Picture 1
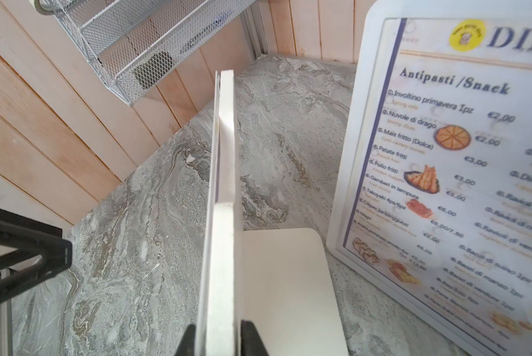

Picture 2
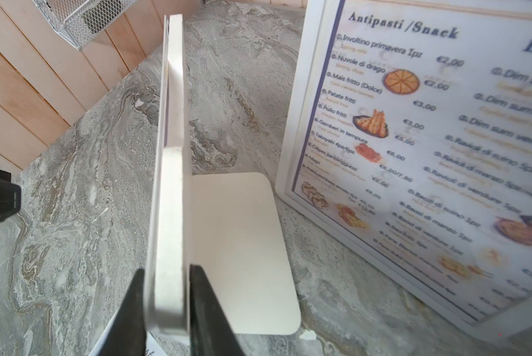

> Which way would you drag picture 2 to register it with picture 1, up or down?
down
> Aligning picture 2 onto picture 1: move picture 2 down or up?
down
